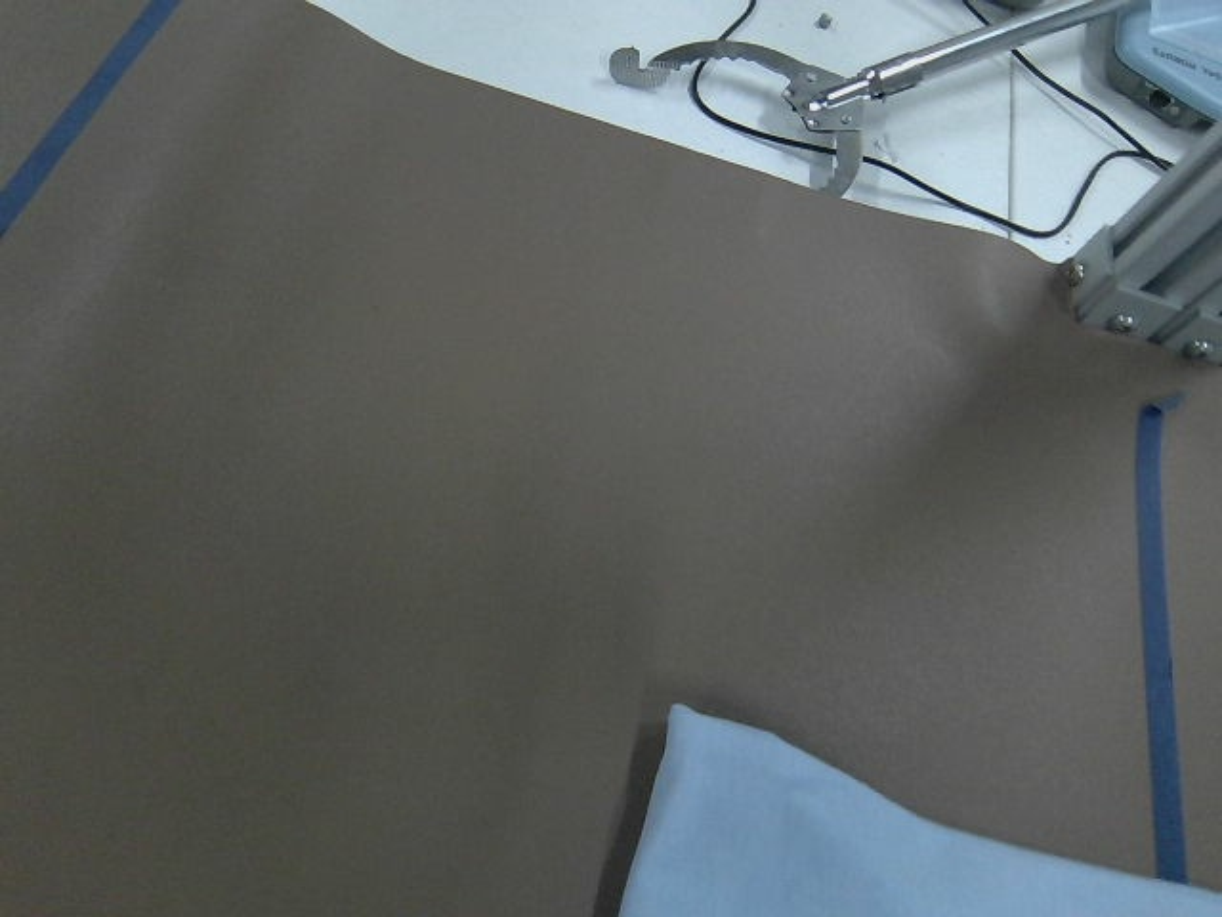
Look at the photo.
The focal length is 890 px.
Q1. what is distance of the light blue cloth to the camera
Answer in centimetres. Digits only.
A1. 28.9

